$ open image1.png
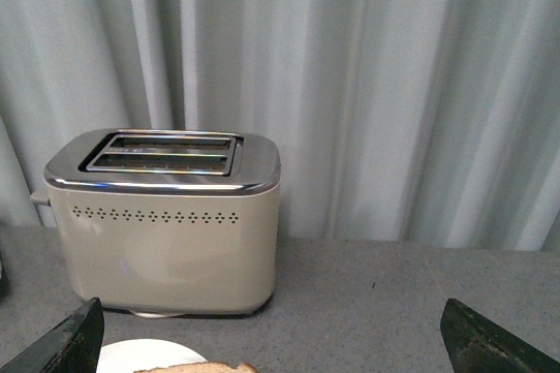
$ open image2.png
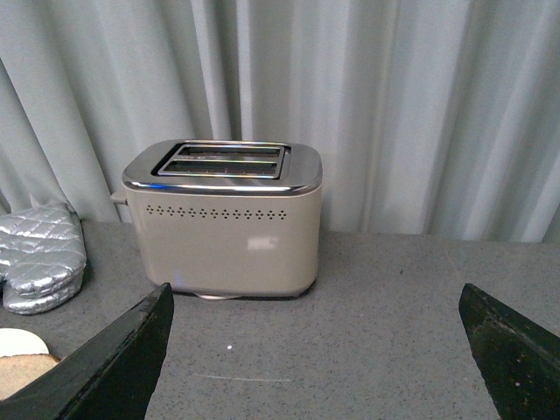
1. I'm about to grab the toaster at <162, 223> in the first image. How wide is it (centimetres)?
23.4 centimeters
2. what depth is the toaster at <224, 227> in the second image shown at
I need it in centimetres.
42.2 centimeters
